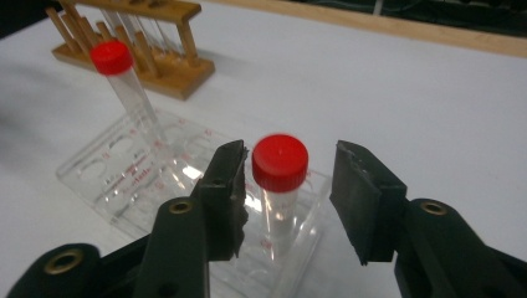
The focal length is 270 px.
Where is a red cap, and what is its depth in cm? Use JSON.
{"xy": [111, 54], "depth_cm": 15.0}
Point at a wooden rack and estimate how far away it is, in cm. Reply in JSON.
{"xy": [173, 71], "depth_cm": 33.2}
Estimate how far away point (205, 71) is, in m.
0.334
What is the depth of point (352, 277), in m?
0.185
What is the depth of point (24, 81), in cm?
36.7
